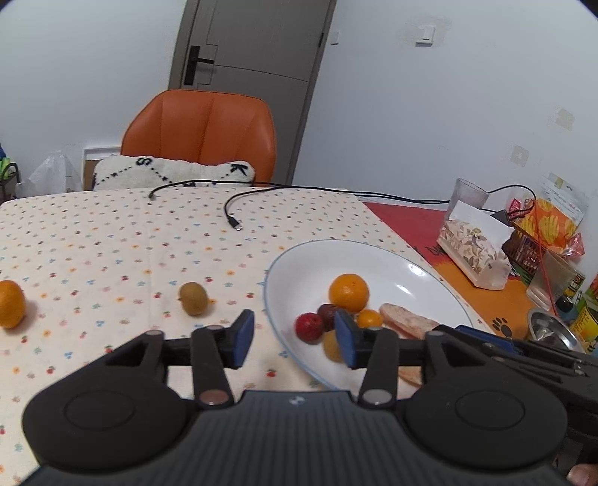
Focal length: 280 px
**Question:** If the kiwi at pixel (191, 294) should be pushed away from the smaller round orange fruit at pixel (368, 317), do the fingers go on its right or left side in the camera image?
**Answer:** Right

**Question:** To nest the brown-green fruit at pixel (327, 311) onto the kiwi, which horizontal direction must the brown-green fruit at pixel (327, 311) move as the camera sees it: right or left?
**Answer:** Left

